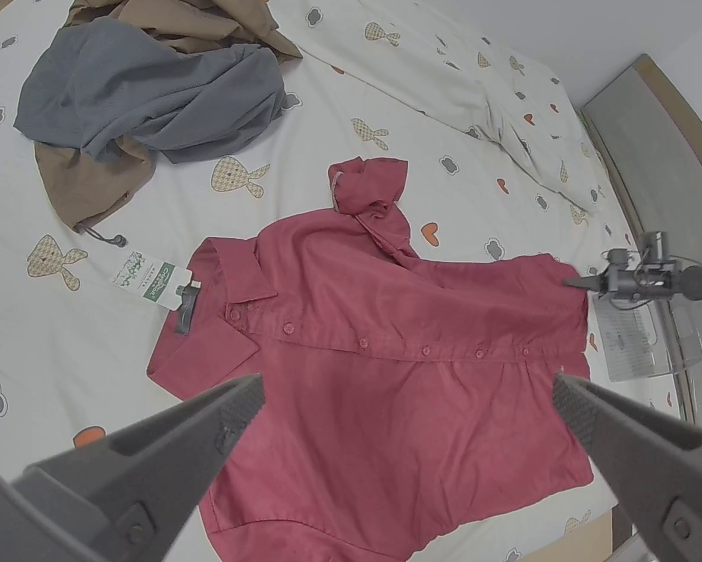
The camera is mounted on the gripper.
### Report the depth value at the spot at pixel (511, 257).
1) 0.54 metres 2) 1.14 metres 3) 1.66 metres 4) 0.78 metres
1

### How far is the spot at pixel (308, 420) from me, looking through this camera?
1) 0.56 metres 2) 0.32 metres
2

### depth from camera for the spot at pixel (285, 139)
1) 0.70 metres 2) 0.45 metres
2

